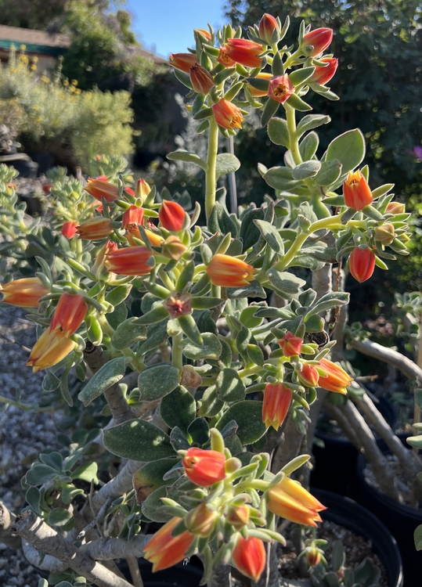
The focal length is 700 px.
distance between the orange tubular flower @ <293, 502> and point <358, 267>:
11.6 cm
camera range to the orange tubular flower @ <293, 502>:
31.4 cm
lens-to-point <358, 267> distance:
34.1 cm
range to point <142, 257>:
31.9 cm
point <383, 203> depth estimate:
35.1 cm
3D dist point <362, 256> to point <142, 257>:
10.8 cm
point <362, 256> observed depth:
34.1 cm
